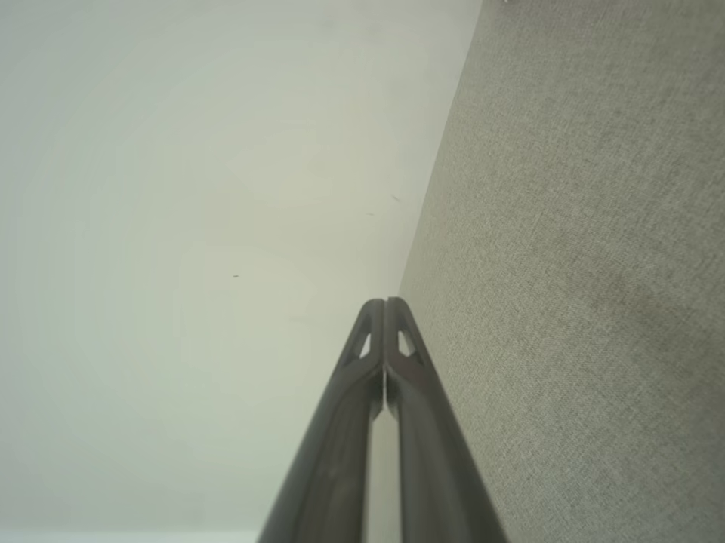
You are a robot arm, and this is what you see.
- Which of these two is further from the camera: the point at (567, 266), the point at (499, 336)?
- the point at (499, 336)
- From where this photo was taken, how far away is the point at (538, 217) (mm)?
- around 207 mm
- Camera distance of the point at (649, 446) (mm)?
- around 116 mm
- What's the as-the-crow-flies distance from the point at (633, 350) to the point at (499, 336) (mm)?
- around 94 mm
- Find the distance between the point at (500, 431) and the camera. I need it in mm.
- around 200 mm
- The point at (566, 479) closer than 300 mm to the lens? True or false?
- true
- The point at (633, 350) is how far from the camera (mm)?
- around 130 mm
